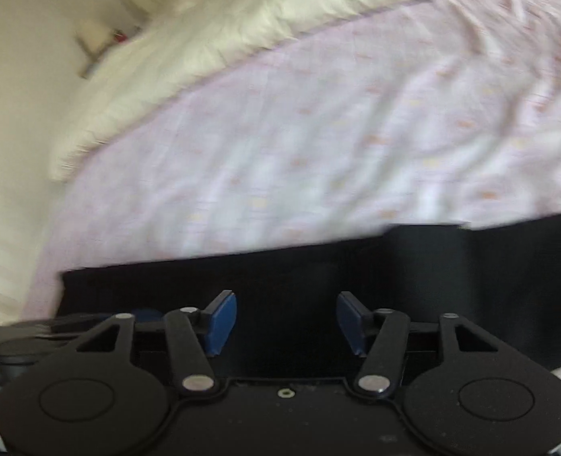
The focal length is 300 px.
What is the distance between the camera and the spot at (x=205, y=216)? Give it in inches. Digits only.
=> 13.5
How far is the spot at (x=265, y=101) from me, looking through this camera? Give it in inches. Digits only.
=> 15.7
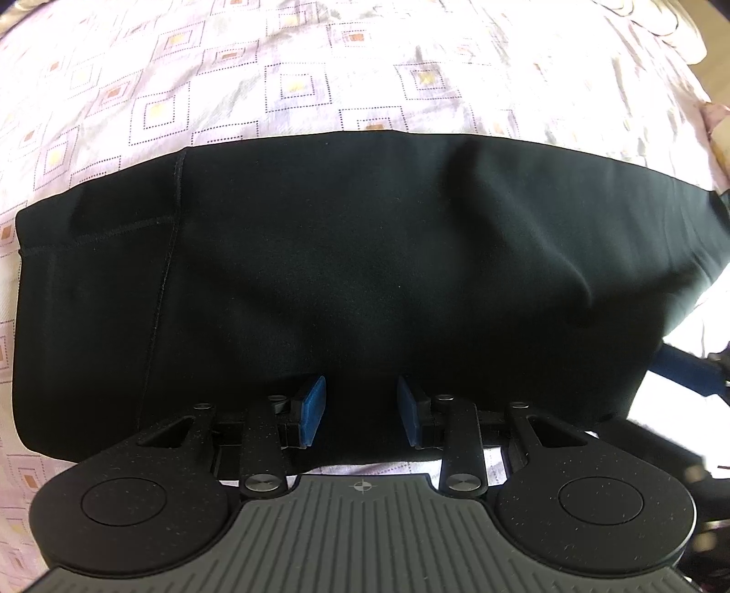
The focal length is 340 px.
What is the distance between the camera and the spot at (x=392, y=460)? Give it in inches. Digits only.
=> 5.7
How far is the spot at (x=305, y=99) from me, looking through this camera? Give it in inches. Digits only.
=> 6.8
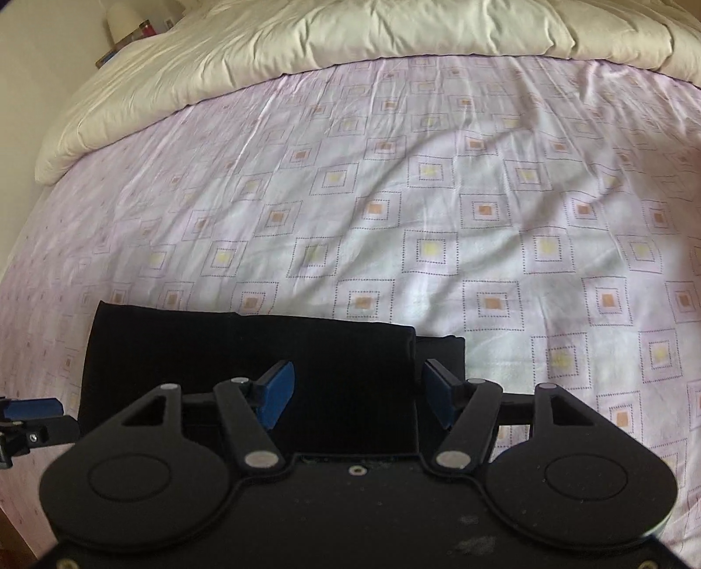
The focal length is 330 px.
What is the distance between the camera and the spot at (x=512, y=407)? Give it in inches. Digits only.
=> 3.2
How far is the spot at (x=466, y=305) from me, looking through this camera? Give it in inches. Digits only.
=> 7.9
